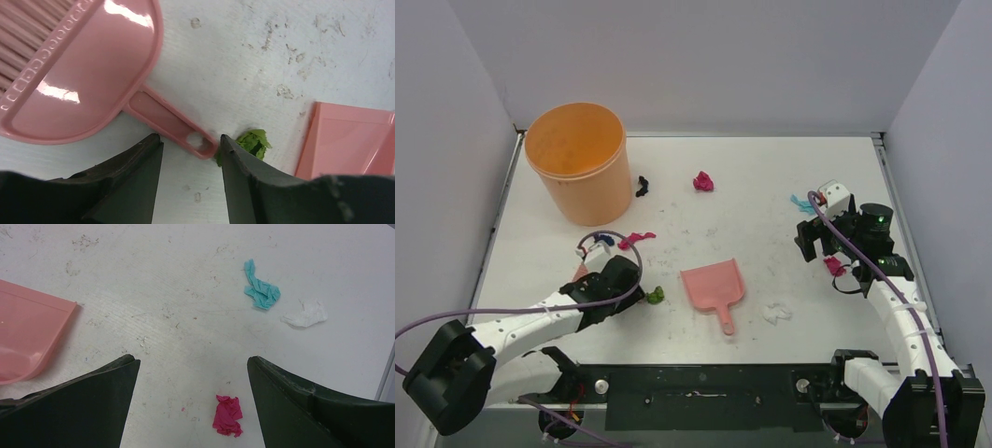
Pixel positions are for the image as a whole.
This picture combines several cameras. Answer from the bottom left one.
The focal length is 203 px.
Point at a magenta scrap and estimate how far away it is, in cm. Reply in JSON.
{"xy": [227, 414], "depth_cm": 26.7}
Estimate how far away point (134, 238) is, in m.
0.316
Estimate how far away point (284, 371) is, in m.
0.107
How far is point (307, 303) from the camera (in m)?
0.331
